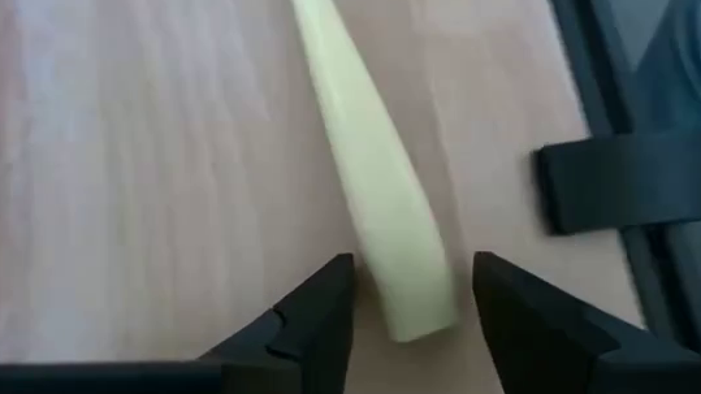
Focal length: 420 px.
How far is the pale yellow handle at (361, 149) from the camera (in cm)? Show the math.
True span ~ 1.8 cm
Endpoints: (334, 158), (398, 137)
Span in pixels = sqrt((398 - 334)**2 + (158 - 137)**2) = 67 px
Distance from the camera = focal length * true span / span in pixels = 420 * 1.8 / 67 = 11.3 cm
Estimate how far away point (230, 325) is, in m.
0.108
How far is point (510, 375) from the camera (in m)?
0.084
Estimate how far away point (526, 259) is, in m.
0.115
